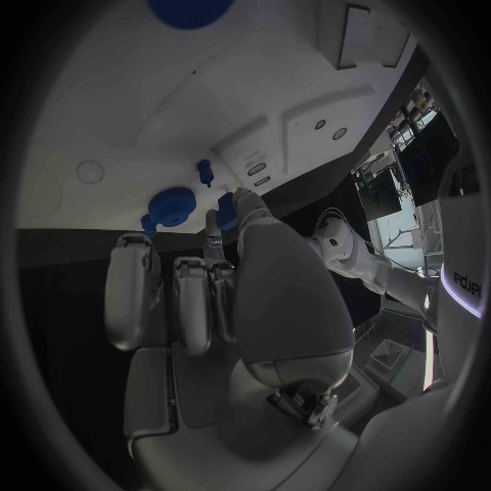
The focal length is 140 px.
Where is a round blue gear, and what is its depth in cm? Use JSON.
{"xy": [173, 207], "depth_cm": 14.2}
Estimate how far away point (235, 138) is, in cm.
10.8
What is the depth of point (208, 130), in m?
0.093
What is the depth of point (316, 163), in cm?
20.8
